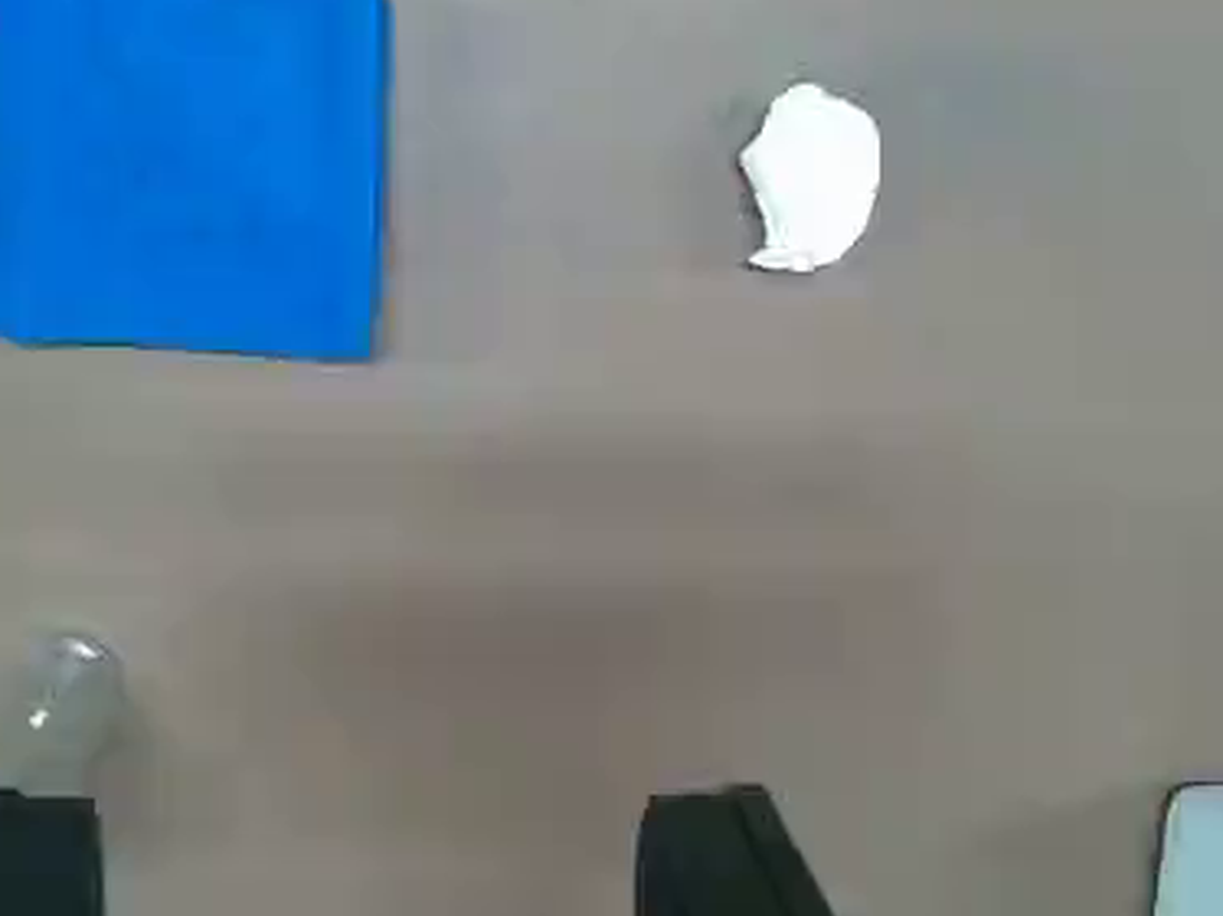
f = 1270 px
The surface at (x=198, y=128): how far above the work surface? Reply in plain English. Its height is 16 mm.
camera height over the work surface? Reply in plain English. The camera is at 579 mm.
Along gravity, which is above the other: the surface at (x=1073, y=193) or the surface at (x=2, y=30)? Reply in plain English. It's the surface at (x=2, y=30).
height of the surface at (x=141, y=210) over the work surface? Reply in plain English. It's 16 mm up.
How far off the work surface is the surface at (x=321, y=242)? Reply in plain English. Its height is 16 mm.
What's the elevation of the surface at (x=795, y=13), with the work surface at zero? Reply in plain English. It's 0 mm up.
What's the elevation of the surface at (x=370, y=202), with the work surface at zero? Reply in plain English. Its height is 17 mm.
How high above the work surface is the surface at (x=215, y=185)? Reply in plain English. Its height is 16 mm.
